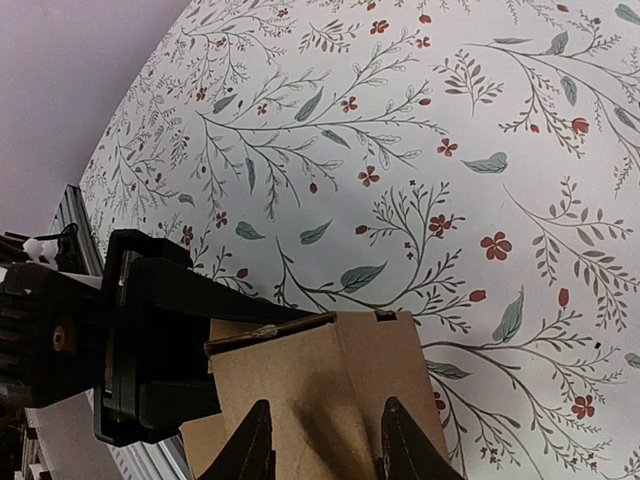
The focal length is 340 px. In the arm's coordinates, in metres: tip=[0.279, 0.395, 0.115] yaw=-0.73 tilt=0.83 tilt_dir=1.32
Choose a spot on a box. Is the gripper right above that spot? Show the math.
Box: pixel (327, 370)
Where the gripper would land: (329, 412)
Gap right in the image ≈ 0.000 m
Gap up in the image ≈ 0.013 m
Image right, in the arm's axes = (cos(yaw), sin(yaw)) = (cos(-0.73), sin(-0.73)) = (0.745, -0.667)
Image up, in the arm's axes = (-sin(yaw), cos(yaw)) = (0.667, 0.745)
Move = gap right × image right + gap up × image up = 0.000 × (0.745, -0.667) + 0.013 × (0.667, 0.745) = (0.009, 0.010) m
New position = tip + move = (0.279, 0.395) + (0.009, 0.010) = (0.288, 0.405) m
Length of the move = √(0.009² + 0.010²) = 0.013 m
Lined up (within 0.02 m)? 0.013 < 0.02, so yes
